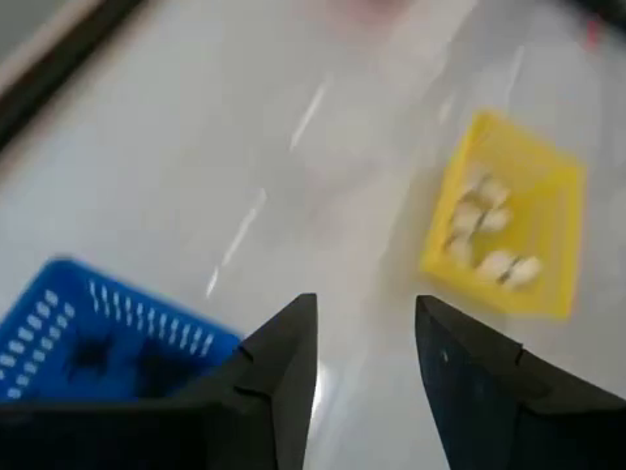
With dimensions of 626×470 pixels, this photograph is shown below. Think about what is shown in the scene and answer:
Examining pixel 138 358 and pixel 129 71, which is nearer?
pixel 138 358

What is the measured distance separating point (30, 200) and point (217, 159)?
0.13 meters

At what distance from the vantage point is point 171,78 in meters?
0.35

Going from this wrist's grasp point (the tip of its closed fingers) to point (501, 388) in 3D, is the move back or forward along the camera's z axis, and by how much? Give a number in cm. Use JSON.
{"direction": "back", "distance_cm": 4.6}

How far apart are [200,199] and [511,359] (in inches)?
10.96

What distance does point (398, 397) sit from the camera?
0.30 m

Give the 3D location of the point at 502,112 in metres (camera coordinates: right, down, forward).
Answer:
(0.202, -0.130, 0.442)

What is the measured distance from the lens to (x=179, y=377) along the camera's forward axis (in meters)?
0.26

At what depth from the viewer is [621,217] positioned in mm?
434

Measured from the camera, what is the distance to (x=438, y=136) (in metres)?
0.41

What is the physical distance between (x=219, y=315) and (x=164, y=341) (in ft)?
0.13

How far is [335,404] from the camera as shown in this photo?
0.29 meters

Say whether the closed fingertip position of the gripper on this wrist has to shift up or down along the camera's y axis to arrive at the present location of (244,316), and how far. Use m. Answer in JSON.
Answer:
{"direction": "down", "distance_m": 0.036}

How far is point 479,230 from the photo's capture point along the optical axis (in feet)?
1.20

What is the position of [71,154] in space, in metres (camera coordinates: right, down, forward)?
(-0.171, -0.057, 0.304)

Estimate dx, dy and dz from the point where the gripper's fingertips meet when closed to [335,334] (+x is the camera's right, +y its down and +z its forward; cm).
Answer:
(0.2, 5.2, 19.8)

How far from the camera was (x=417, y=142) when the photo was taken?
1.296ft

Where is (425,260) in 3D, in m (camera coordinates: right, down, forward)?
(0.086, 0.019, 0.319)

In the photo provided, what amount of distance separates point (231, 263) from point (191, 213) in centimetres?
4.7

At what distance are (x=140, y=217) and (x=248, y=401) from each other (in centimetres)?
27.1

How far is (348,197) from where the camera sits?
0.35 metres

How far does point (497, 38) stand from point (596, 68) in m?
0.15

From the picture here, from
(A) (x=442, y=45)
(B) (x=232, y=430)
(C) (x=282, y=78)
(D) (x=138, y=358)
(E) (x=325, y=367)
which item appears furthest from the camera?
(A) (x=442, y=45)

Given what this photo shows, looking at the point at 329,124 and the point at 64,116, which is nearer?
the point at 64,116

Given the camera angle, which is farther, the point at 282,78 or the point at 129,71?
the point at 282,78

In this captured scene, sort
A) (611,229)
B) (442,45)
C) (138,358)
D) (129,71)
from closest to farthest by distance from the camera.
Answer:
1. (138,358)
2. (129,71)
3. (611,229)
4. (442,45)

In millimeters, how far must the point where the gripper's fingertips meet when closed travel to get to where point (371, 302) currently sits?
218
